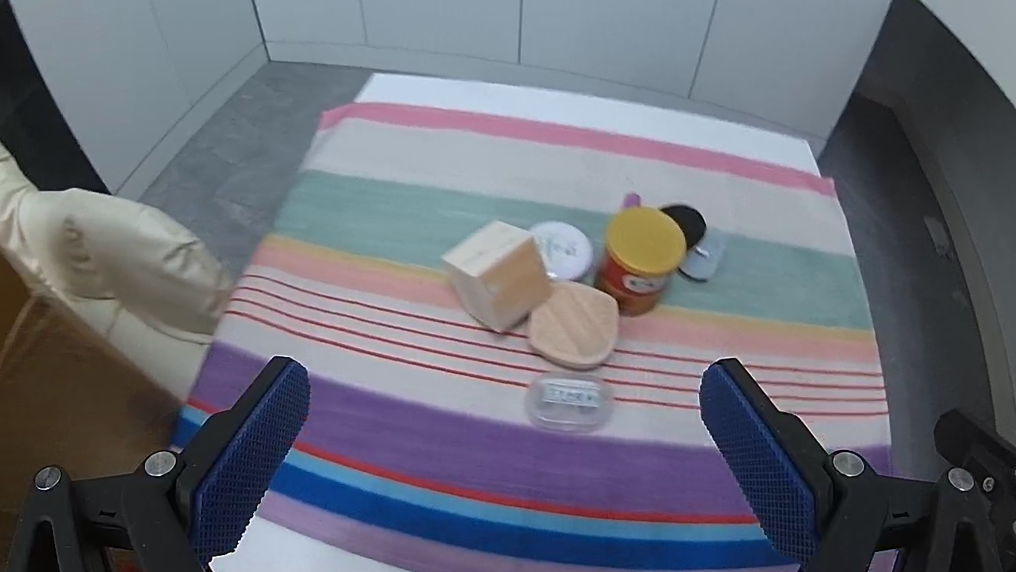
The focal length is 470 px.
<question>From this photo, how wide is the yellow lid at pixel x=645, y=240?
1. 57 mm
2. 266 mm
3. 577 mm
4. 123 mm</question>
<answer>1</answer>
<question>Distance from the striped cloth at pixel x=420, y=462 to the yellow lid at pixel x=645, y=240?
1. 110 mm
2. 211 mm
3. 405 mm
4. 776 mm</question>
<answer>2</answer>
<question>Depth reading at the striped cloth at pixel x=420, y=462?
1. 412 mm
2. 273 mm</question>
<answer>2</answer>
